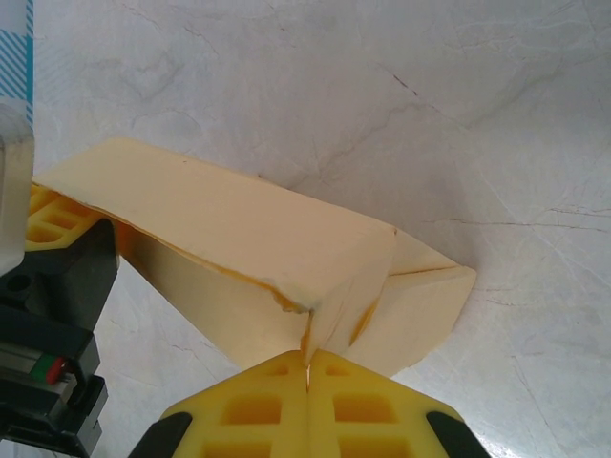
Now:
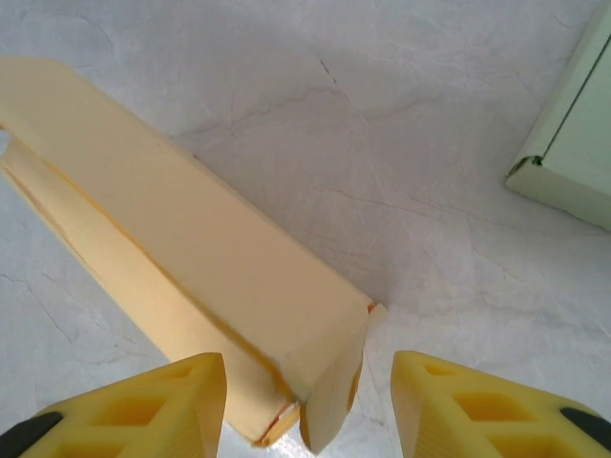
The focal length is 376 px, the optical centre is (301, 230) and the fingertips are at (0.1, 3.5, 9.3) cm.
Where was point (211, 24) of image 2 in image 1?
[274, 76]
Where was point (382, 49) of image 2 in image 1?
[463, 37]
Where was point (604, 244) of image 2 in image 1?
out of view
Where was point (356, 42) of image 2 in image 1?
[429, 40]
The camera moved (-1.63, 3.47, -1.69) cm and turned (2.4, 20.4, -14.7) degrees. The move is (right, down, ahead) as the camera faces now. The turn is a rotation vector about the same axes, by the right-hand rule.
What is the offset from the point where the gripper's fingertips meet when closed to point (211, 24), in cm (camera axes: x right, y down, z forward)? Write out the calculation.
In image 1: (274, 76)
Lens distortion: small
Corrected for the turn = (274, 76) rotated by (-2.4, -20.4, 14.7) degrees = (176, 64)
Parallax in y = 64 - 24 = 40 px
Pixels from centre = 64 - 230 = -166 px
Depth = (focal length * move down - pixels from centre * move ahead) / parallax = (376 * 3.47 - (-166) * (-1.69)) / 40 = (1304.72 - 280.54) / 40 = 1024.18 / 40 = 25.6 cm
Right of the camera = (x - centre x) * depth / focal length = (211 - 301) * 25.6 / 376 = -6.1 cm
Down from the camera = (y - centre y) * depth / focal length = (24 - 230) * 25.6 / 376 = -14.0 cm
Offset = (right, down, depth) - fingertips = (-6.1, -14.0, 25.6) - (0.1, 3.5, 9.3) = (-6.2, -17.5, 16.3) cm
Is that point where the fingertips would close? no
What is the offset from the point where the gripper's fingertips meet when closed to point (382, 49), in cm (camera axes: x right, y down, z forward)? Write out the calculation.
In image 1: (463, 37)
Lens distortion: small
Corrected for the turn = (463, 37) rotated by (-2.4, -20.4, 14.7) degrees = (356, 100)
Parallax in y = 100 - 49 = 51 px
Pixels from centre = 100 - 230 = -130 px
Depth = (focal length * move down - pixels from centre * move ahead) / parallax = (376 * 3.47 - (-130) * (-1.69)) / 51 = (1304.72 - 219.7) / 51 = 1085.02 / 51 = 21.3 cm
Right of the camera = (x - centre x) * depth / focal length = (382 - 301) * 21.3 / 376 = 4.6 cm
Down from the camera = (y - centre y) * depth / focal length = (49 - 230) * 21.3 / 376 = -10.3 cm
Offset = (right, down, depth) - fingertips = (4.6, -10.3, 21.3) - (0.1, 3.5, 9.3) = (4.5, -13.8, 12.0) cm
Is that point where the fingertips would close? no
